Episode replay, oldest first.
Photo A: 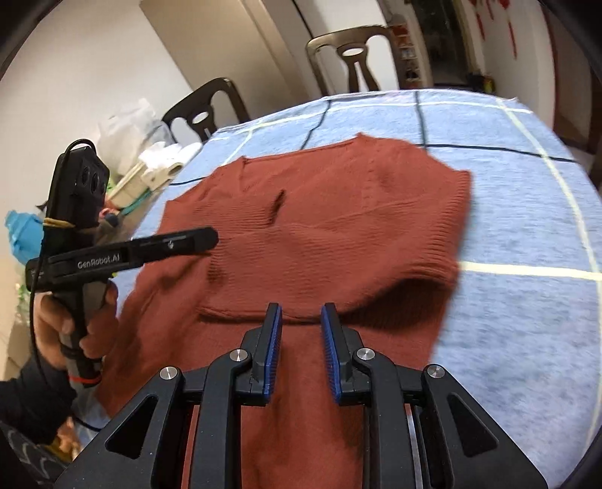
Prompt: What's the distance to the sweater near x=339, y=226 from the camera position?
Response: 7 in.

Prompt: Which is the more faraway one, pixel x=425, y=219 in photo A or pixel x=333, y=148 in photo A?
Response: Pixel x=333, y=148 in photo A.

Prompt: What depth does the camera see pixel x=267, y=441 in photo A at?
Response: 4 in.

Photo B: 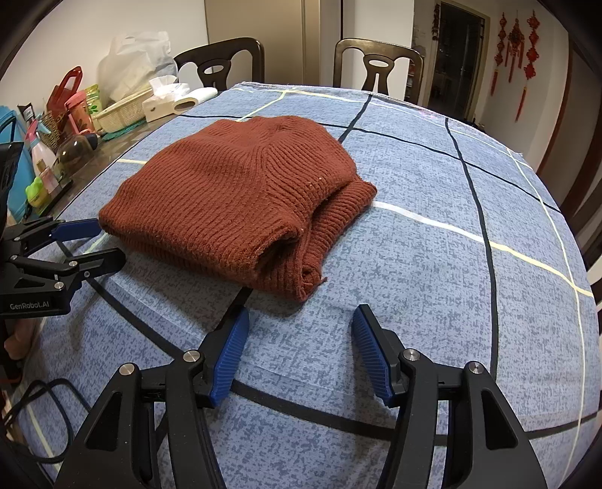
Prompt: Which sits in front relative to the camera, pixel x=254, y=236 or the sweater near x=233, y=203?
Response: Pixel x=254, y=236.

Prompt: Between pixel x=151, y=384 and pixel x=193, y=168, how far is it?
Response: 6 in.

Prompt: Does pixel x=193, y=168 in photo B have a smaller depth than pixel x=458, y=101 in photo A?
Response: Yes.

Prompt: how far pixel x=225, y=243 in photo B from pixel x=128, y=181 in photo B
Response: 5 in.

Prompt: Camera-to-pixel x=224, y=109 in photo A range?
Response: 32 in.

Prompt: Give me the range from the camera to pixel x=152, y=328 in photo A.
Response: 7 in.

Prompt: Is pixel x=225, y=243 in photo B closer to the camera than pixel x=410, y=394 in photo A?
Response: No.

